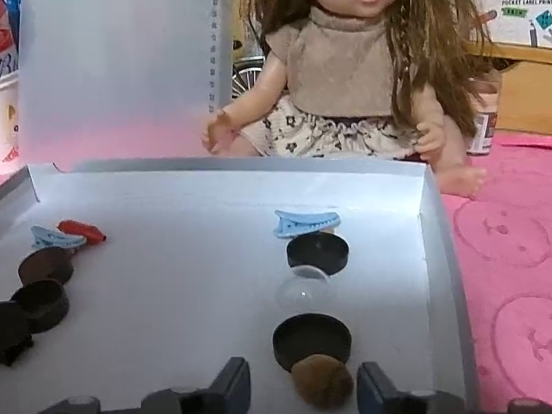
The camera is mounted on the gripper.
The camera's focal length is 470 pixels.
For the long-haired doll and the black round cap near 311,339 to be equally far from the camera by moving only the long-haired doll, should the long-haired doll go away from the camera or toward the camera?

Toward the camera.

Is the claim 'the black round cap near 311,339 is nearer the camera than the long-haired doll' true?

Yes.

